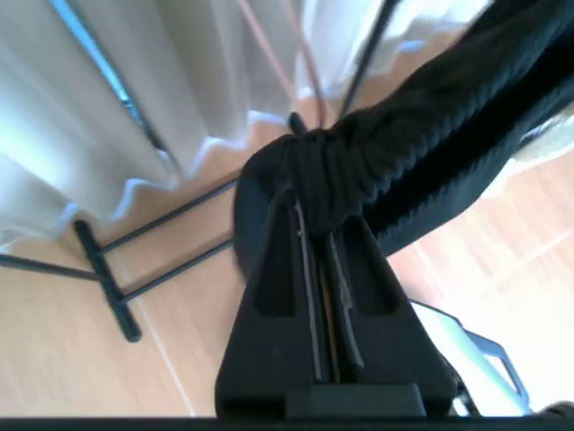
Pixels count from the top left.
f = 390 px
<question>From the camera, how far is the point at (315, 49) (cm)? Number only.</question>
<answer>111.8</answer>
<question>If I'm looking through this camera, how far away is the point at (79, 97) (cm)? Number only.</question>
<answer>73.0</answer>
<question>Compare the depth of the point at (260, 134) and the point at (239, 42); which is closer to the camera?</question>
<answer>point at (239, 42)</answer>
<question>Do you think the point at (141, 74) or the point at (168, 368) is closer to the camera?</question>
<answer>point at (141, 74)</answer>
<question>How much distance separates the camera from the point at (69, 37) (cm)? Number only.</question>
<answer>57.4</answer>
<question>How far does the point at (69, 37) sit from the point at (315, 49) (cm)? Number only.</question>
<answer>70.9</answer>
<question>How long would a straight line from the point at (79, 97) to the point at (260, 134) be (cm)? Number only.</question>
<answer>65.8</answer>
